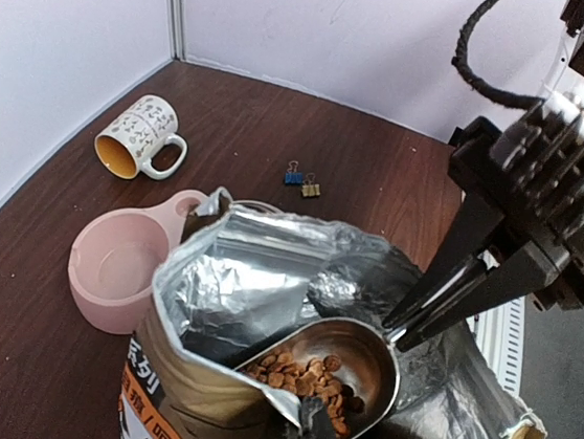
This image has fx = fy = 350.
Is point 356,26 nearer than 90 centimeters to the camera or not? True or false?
true
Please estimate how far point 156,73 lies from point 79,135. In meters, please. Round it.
approx. 0.26 meters
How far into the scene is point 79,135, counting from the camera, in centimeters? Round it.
approx. 58 centimeters
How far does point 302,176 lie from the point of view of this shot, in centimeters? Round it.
approx. 56 centimeters
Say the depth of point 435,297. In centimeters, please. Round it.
approx. 15 centimeters
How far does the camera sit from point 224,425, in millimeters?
approx. 81 millimeters
